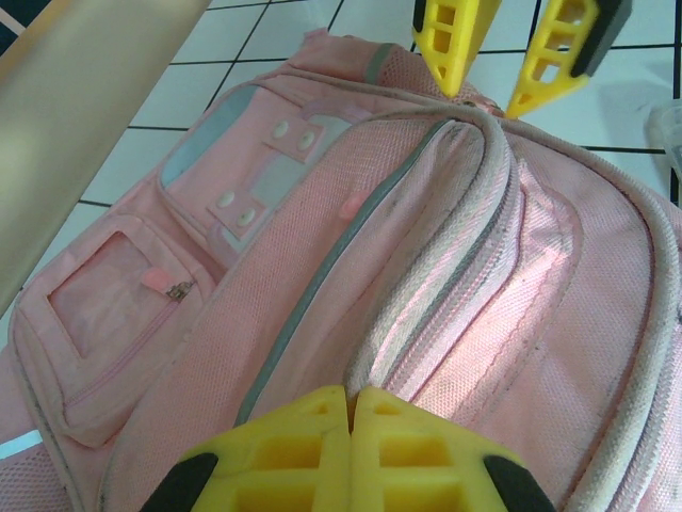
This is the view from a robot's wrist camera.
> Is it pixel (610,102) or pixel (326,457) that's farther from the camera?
Pixel (610,102).
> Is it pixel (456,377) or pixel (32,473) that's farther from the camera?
Pixel (32,473).
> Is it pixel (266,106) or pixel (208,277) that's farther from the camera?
Pixel (266,106).
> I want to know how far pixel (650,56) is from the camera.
30.8 cm.
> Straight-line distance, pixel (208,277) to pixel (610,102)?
30.5 cm.
